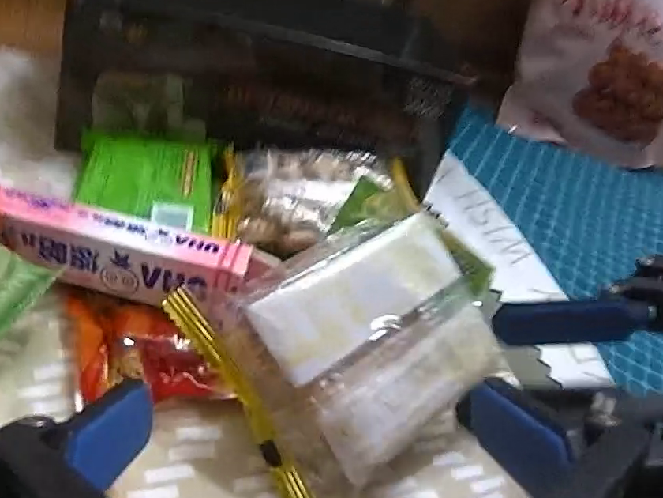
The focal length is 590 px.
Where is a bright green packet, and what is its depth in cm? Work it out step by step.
Location: (149, 166)
Endpoints: (81, 167), (219, 190)
Span in pixels = √((219 - 81)² + (190 - 167)²) = 140 px
Physical span ≈ 6.2 cm
Distance = focal length · physical span / span in pixels = 590 · 6.2 / 140 = 26.1 cm
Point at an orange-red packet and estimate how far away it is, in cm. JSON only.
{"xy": [149, 356], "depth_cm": 18.6}
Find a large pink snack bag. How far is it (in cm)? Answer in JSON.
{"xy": [615, 24], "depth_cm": 40.4}
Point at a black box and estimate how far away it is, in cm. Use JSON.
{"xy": [252, 71], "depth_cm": 25.6}
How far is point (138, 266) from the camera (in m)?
0.190
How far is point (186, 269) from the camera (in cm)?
19.0
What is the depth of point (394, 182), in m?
0.271
